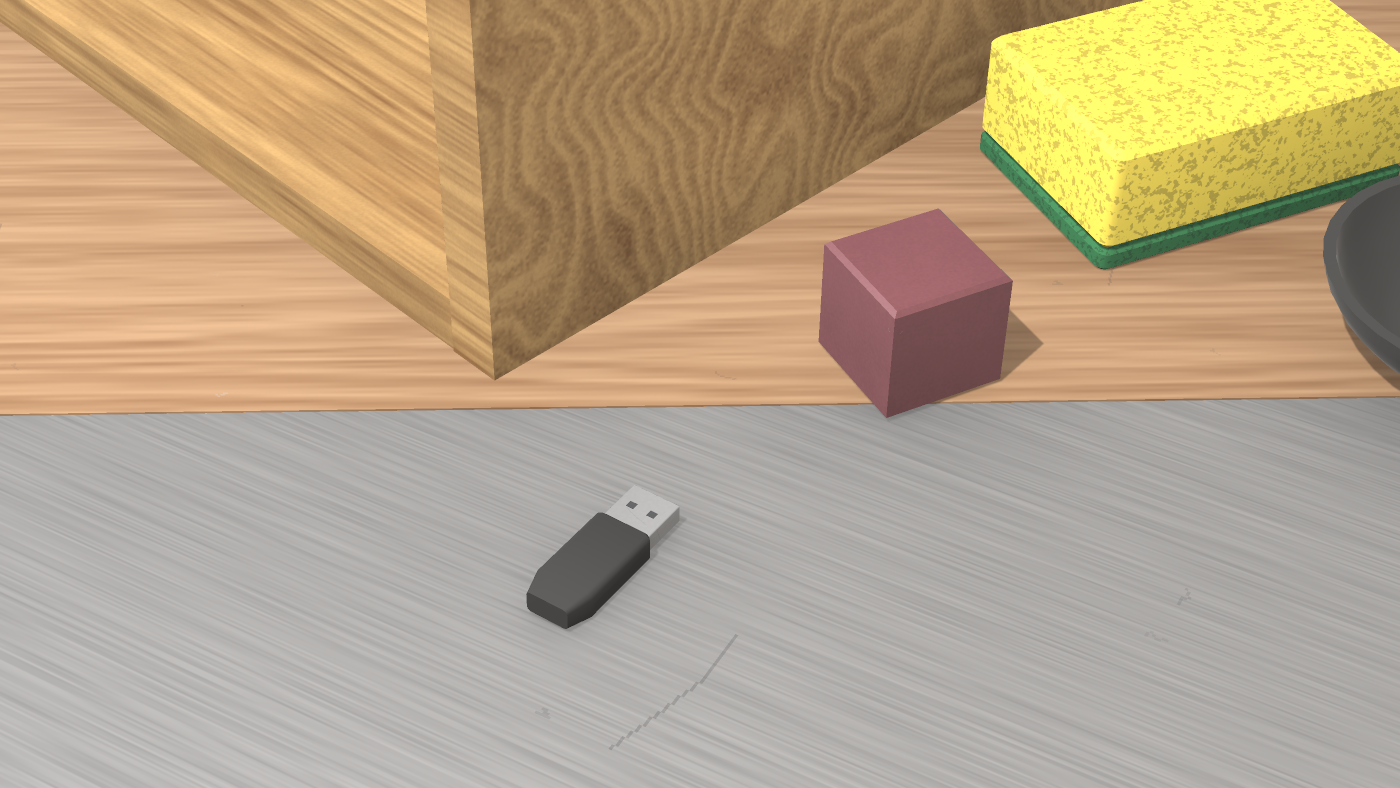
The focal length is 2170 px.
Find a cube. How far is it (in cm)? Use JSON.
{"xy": [913, 311], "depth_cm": 47.5}
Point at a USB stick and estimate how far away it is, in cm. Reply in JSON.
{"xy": [600, 558], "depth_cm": 44.9}
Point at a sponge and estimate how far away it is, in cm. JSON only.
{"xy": [1190, 119], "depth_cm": 52.6}
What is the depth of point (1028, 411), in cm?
49.7
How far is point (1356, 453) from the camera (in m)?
0.49
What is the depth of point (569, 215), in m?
0.49
